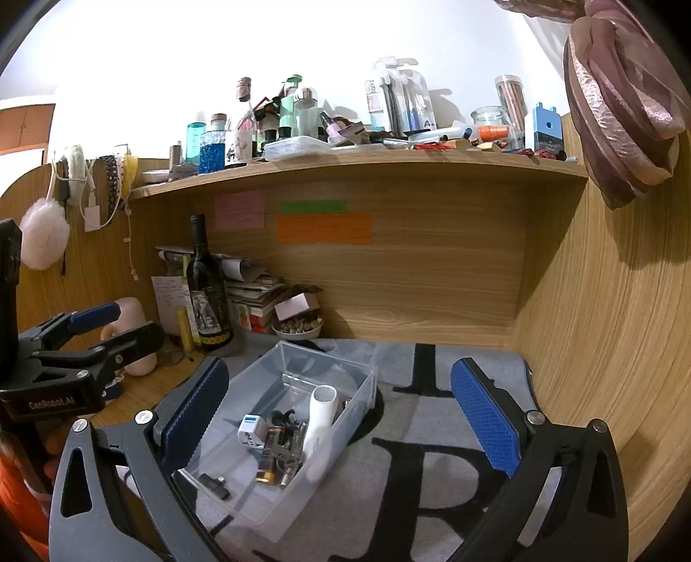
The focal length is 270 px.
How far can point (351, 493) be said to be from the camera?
0.23 metres

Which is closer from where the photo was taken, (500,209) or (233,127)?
(233,127)

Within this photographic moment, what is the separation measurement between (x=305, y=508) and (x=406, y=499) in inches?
4.25

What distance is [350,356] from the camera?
1.598ft

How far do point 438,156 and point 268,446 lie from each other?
0.38m

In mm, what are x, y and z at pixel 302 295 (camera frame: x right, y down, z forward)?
(-71, 16, 522)

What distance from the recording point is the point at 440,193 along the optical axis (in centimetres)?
45.3

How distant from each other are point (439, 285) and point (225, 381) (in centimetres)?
48.0

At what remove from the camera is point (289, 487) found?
18.2 cm

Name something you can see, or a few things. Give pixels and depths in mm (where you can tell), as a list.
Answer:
- white plug adapter (251, 427): 276 mm
- clear plastic bin (363, 389)

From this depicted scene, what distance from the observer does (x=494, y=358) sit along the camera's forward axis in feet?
1.35

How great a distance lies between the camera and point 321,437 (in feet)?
0.92

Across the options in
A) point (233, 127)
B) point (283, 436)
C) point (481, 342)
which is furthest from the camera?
point (481, 342)

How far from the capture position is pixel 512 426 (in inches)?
2.40

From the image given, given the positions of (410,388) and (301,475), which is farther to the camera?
(410,388)

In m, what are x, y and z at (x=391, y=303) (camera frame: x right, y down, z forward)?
(0.109, 0.035, 0.549)

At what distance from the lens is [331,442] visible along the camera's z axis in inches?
9.70

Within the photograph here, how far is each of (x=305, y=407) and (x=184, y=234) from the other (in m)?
0.52
